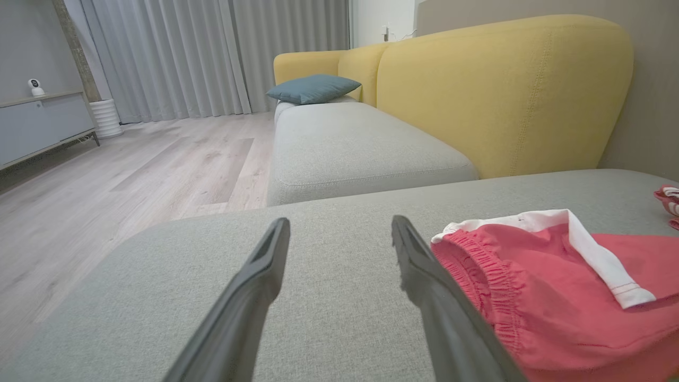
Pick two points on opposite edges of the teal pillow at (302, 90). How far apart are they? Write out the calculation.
Physical size ≈ 60.5 cm
Edge pixels: (270, 96), (358, 82)
Apparent size = sqrt((358 - 270)^2 + (96 - 82)^2) = 89 px
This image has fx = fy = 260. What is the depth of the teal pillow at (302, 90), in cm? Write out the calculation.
Distance = focal length * physical size / apparent size = 260 * 60.5 / 89 = 176.7 cm
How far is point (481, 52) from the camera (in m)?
0.695
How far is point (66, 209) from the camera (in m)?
1.254
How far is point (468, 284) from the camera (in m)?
0.223
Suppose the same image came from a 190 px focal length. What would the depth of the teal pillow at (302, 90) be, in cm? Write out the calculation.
Distance = focal length * physical size / apparent size = 190 * 60.5 / 89 = 129.2 cm
